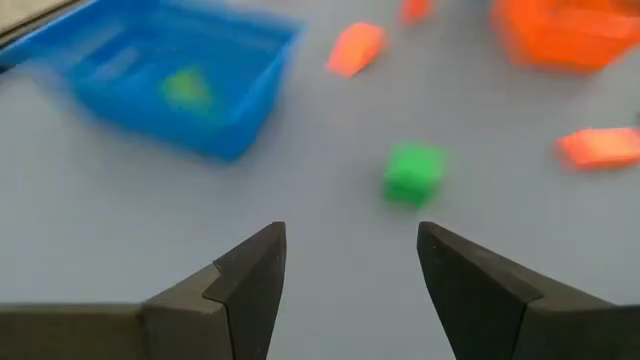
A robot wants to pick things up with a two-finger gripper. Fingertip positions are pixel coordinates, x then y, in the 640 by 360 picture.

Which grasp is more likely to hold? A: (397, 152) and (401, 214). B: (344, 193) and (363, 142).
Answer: A

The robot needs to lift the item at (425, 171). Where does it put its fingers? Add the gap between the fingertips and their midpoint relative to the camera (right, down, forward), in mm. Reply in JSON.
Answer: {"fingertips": [[374, 166], [443, 200]], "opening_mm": 54, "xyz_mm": [61, 0, 232]}

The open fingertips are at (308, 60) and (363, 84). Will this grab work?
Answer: No

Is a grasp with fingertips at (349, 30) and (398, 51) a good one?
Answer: No

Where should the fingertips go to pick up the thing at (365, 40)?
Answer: [[329, 49], [387, 61]]

